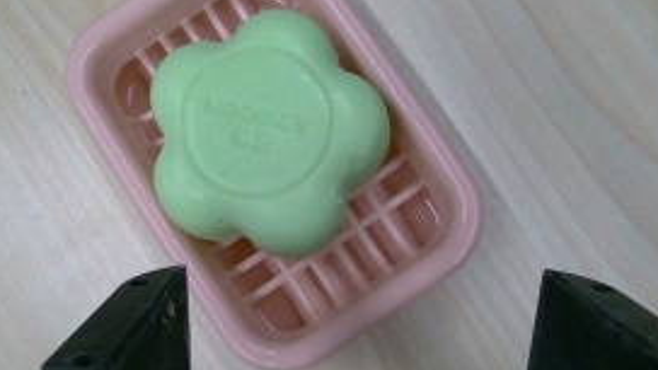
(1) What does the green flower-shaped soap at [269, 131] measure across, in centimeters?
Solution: 6.2 centimeters.
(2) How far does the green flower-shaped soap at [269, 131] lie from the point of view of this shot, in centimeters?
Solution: 13.1 centimeters.
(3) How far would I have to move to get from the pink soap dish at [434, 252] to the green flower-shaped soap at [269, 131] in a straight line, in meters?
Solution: 0.056 meters.
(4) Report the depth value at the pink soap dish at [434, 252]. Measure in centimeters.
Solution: 14.8 centimeters.
